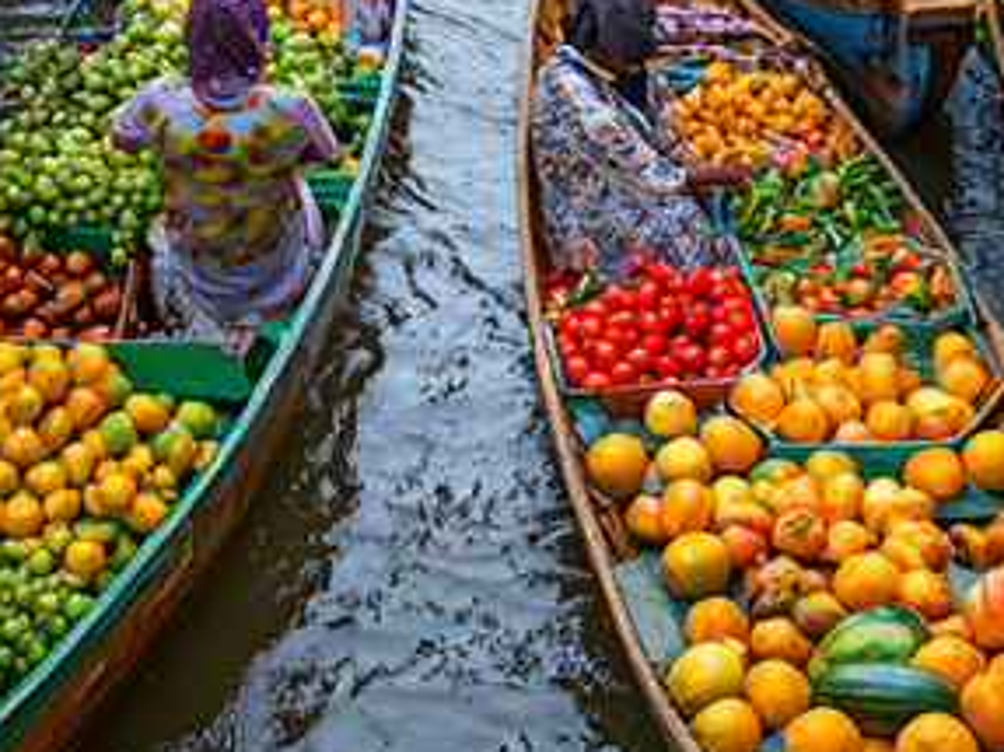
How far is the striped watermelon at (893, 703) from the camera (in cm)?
430.9
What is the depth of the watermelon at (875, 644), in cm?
446.5
